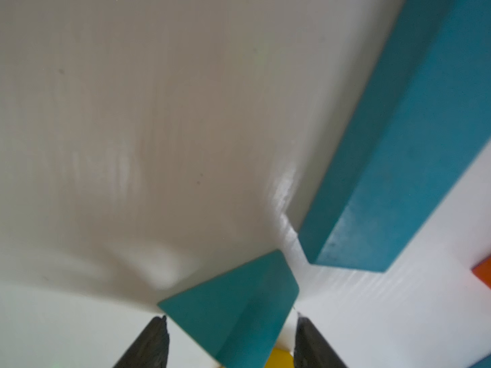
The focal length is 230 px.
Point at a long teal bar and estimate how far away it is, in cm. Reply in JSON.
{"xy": [466, 55], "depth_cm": 4.5}
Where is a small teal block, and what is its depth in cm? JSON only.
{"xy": [221, 305], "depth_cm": 8.5}
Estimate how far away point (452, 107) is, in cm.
5.0
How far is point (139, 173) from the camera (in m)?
0.068
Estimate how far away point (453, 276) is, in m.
0.103
